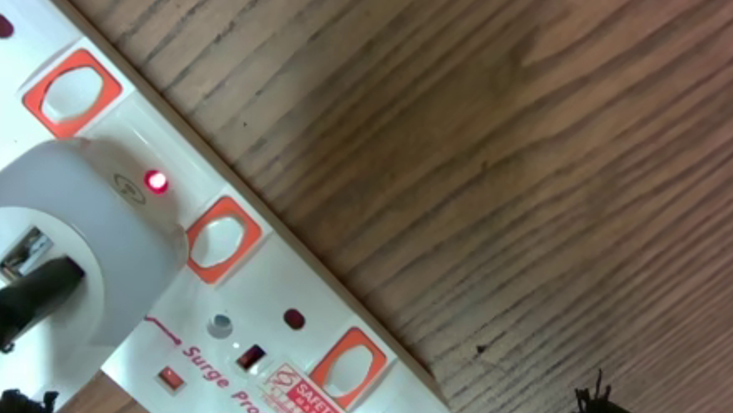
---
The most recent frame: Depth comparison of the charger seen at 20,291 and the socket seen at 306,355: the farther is the socket.
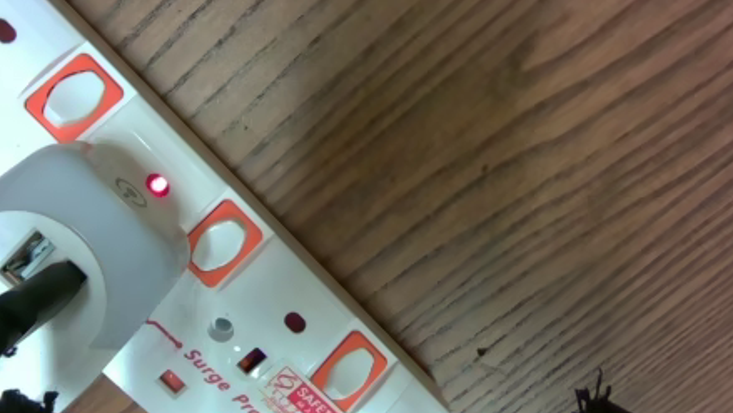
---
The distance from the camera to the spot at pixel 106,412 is 7 in.
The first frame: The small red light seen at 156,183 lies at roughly 6 in from the camera.
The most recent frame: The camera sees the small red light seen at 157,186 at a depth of 6 in.
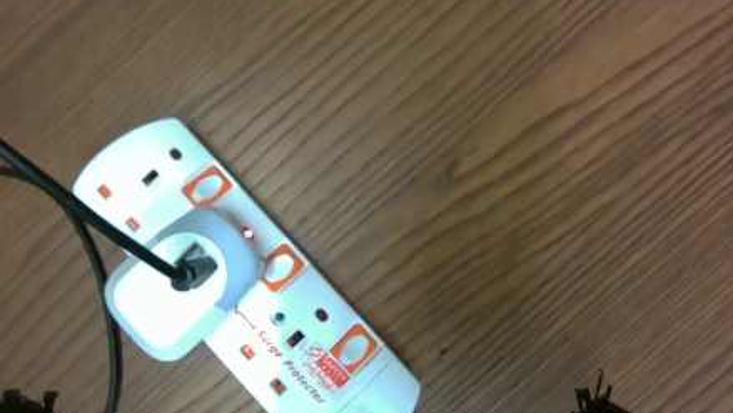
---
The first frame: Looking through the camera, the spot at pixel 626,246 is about 7 in away.
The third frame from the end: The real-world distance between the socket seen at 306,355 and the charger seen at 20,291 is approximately 3 in.
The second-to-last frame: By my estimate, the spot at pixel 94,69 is 6 in from the camera.
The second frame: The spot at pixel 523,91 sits 7 in from the camera.
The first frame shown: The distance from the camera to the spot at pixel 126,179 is 5 in.
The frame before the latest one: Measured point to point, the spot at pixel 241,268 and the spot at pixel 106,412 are 3 in apart.
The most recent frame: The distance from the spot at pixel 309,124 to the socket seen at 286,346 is 5 in.
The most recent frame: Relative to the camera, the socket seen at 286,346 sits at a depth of 10 in.
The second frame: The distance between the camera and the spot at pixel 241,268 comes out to 6 in.
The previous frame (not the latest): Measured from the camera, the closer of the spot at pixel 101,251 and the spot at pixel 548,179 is the spot at pixel 101,251.
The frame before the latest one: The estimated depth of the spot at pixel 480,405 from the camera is 8 in.
